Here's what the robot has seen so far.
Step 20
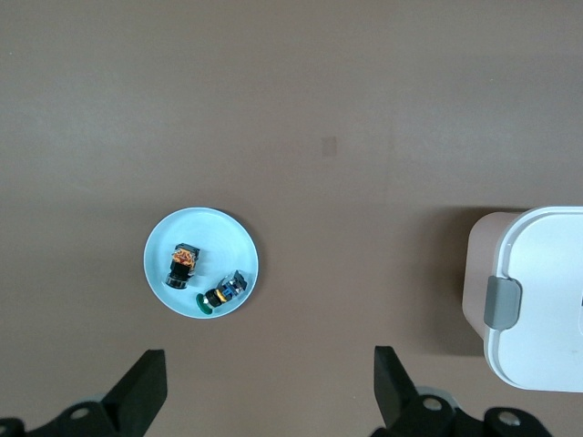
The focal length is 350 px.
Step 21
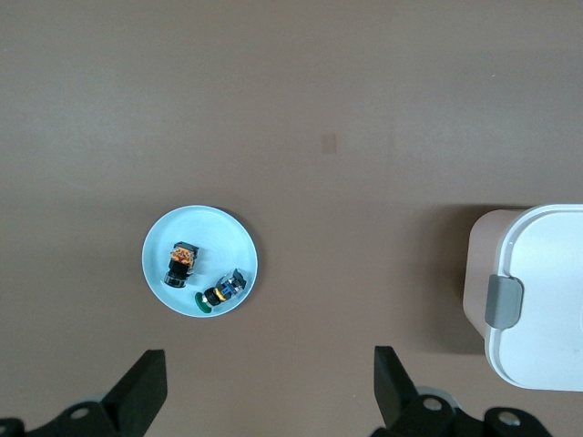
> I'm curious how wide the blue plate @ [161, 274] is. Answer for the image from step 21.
185 mm.
